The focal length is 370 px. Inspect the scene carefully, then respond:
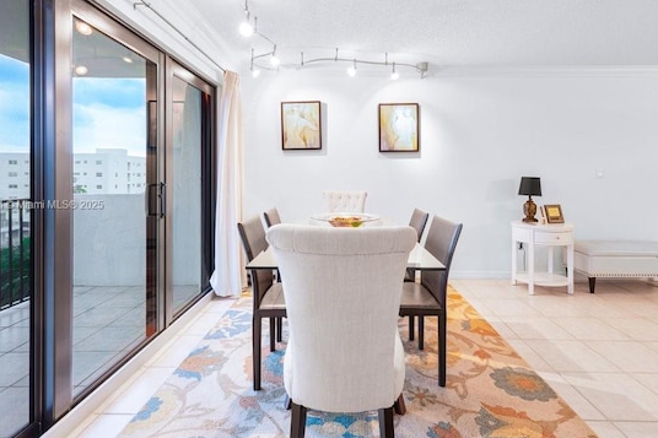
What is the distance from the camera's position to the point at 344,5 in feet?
9.04

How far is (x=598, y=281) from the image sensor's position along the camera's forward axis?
433cm

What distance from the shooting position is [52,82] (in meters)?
1.70

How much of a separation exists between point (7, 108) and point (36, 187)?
0.34 m

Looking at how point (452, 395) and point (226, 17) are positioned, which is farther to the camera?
point (226, 17)

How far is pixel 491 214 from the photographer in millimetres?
4401

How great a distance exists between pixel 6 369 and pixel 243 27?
2317 millimetres

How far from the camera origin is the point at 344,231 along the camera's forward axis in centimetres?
119

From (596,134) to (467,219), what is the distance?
1.83 meters

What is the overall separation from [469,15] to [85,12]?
2.66 metres

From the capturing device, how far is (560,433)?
1734mm

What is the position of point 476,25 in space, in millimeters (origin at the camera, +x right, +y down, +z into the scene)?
(1281, -1678, 3079)

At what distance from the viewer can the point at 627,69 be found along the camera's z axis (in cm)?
416

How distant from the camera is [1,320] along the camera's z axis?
170 centimetres

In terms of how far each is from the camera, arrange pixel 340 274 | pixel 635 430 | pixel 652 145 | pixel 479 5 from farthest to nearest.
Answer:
1. pixel 652 145
2. pixel 479 5
3. pixel 635 430
4. pixel 340 274

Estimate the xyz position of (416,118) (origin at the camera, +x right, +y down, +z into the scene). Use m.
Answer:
(1.05, -1.20, 4.31)

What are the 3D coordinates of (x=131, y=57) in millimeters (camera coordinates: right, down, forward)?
(-1296, -1073, 2433)

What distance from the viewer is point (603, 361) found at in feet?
7.96

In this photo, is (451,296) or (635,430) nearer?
(635,430)

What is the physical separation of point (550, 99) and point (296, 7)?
3.27m

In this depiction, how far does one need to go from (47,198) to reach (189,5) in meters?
1.88

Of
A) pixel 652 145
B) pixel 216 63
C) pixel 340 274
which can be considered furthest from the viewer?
pixel 652 145
